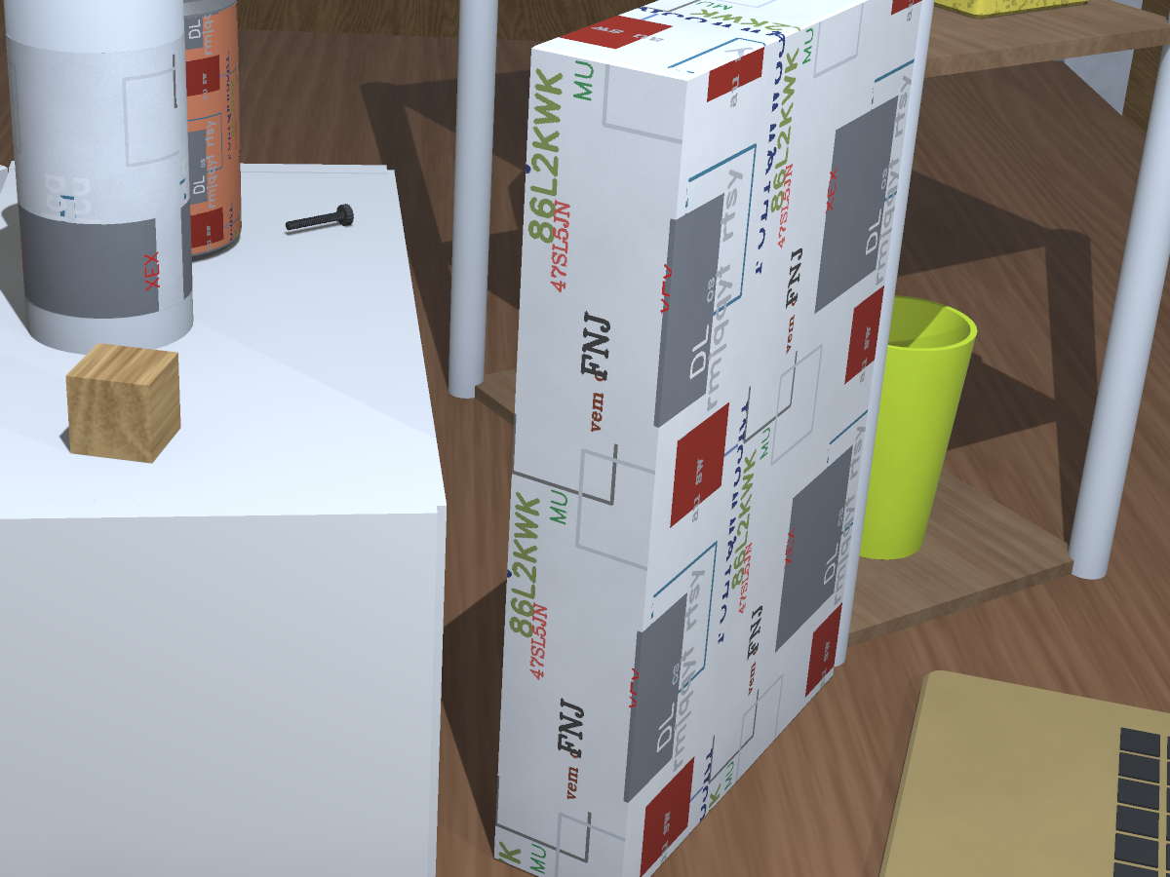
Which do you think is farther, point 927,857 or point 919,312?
point 919,312

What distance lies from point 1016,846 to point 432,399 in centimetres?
47.3

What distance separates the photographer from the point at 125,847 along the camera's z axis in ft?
2.24

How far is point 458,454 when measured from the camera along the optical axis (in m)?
1.05

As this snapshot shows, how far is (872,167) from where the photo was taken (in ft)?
2.43

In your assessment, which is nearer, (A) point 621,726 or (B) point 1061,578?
(A) point 621,726

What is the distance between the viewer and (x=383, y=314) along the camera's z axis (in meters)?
0.79

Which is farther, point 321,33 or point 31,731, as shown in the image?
point 321,33

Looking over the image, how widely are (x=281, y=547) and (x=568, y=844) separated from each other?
0.543ft

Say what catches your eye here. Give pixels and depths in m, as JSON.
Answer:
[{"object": "block", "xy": [123, 402], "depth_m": 0.655}]

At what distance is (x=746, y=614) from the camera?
29.54 inches

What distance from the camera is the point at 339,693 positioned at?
0.67m

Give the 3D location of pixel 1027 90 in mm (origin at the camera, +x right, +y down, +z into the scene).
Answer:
(399, -315, 1778)

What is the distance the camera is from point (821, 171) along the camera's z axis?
2.283 feet

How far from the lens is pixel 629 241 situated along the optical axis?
61.3 centimetres

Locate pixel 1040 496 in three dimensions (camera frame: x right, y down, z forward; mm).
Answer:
(241, 31, 1041)

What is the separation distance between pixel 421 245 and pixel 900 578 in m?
0.51

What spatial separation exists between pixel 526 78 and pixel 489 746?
101.2 centimetres
